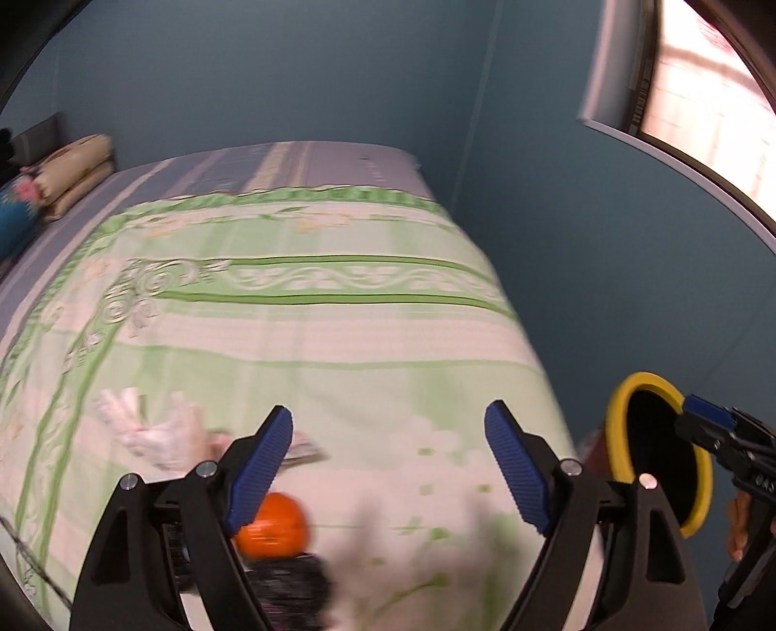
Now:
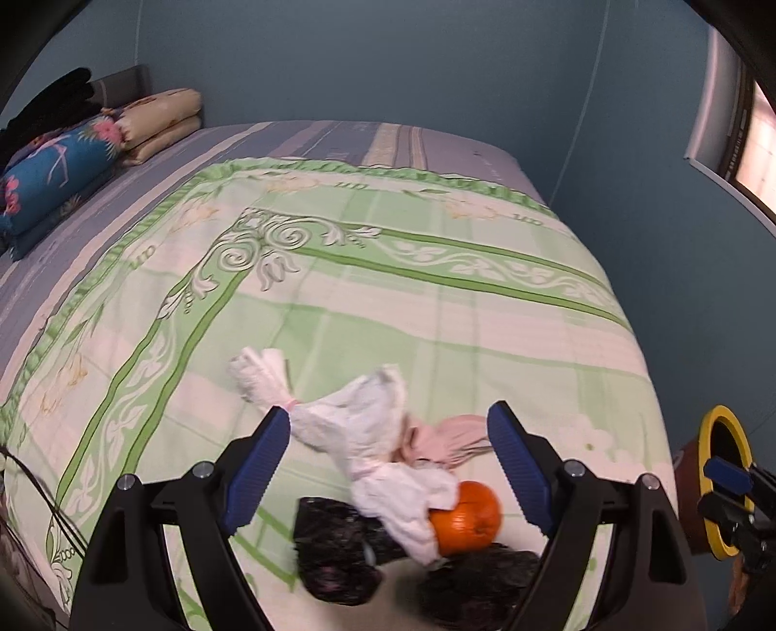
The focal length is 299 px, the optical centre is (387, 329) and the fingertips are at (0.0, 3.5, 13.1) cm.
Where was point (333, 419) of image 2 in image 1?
[161, 440]
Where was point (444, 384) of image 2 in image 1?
[264, 401]
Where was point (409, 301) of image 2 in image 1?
[242, 327]
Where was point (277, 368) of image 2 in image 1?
[132, 403]
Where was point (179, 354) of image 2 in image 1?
[76, 401]
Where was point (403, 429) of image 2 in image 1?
[202, 446]
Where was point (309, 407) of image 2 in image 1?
[148, 433]
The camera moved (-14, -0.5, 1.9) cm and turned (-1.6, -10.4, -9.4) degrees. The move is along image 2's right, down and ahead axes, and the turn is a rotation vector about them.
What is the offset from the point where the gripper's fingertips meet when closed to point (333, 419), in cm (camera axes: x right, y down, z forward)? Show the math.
In image 1: (161, 440)
Lens distortion: too large to triangulate
Depth by eye ≈ 21.5 cm
Right of the camera ≈ -4.1 cm
Down from the camera ≈ 6.8 cm
From the fingertips = (right, down, depth) - fingertips = (-4.1, 6.8, 21.5) - (0.0, 3.5, 13.1) = (-4.1, 3.3, 8.4) cm
Is that point where the fingertips would close? no
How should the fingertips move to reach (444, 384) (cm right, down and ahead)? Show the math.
In image 1: (264, 401)
Lens distortion: too large to triangulate
Depth by eye ≈ 28.2 cm
Right of the camera ≈ 5.5 cm
Down from the camera ≈ 5.3 cm
From the fingertips = (right, down, depth) - fingertips = (5.5, 5.3, 28.2) - (0.0, 3.5, 13.1) = (5.5, 1.8, 15.1) cm
Is that point where the fingertips would close? no
